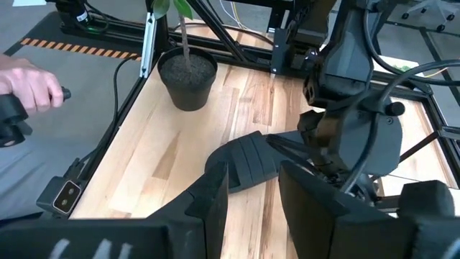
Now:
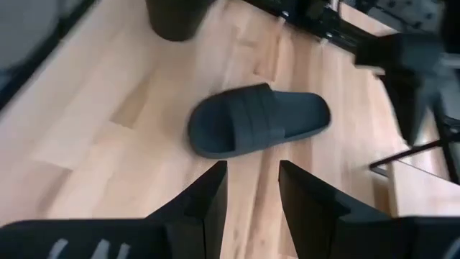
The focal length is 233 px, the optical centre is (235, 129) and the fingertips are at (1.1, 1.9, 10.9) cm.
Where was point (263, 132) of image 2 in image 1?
[258, 169]
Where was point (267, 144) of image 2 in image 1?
[265, 177]
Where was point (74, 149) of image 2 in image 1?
[131, 199]
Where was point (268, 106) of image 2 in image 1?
[260, 148]
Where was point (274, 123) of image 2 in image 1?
[266, 161]
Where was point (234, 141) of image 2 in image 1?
[238, 178]
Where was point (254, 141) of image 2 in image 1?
[252, 177]
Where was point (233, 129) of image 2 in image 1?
[236, 170]
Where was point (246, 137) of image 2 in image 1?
[246, 174]
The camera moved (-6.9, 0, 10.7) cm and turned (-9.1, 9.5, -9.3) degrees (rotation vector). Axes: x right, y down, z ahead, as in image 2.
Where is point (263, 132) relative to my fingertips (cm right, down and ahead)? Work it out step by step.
Same point in image 1: (258, 169)
Lens distortion: small
With the camera's turn undone = (258, 169) rotated by (9.1, -9.5, 9.3) degrees = (216, 132)
Disparity in x = 216 - 263 = -47 px
Pixels from centre = 216 - 235 = -19 px
Depth = (focal length × move right - pixels from centre × move ahead) / disparity = (233 × (-6.9) - (-19) × 10.7) / (-47) = (-1607.7 - (-203.3)) / (-47) = -1404.4 / (-47) = 29.9 cm
Right of the camera = (x - centre x) × depth / focal length = (263 - 235) × 29.9 / 233 = 3.6 cm
Down from the camera = (y - centre y) × depth / focal length = (132 - 129) × 29.9 / 233 = 0.4 cm
From the fingertips = (right, down, depth) - fingertips = (3.6, 0.4, 29.9) - (1.1, 1.9, 10.9) = (2.5, -1.5, 19.0) cm
Would the fingertips close on that exact spot? no
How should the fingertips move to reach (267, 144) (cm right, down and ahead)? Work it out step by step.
Same point in image 1: (265, 177)
Lens distortion: small
With the camera's turn undone = (265, 177) rotated by (9.1, -9.5, 9.3) degrees = (221, 140)
Disparity in x = 221 - 267 = -46 px
Pixels from centre = 221 - 235 = -14 px
Depth = (focal length × move right - pixels from centre × move ahead) / disparity = (233 × (-6.9) - (-14) × 10.7) / (-46) = (-1607.7 - (-149.8)) / (-46) = -1457.9 / (-46) = 31.7 cm
Right of the camera = (x - centre x) × depth / focal length = (267 - 235) × 31.7 / 233 = 4.4 cm
Down from the camera = (y - centre y) × depth / focal length = (144 - 129) × 31.7 / 233 = 2.0 cm
From the fingertips = (right, down, depth) - fingertips = (4.4, 2.0, 31.7) - (1.1, 1.9, 10.9) = (3.3, 0.1, 20.8) cm
Would the fingertips close on that exact spot? no
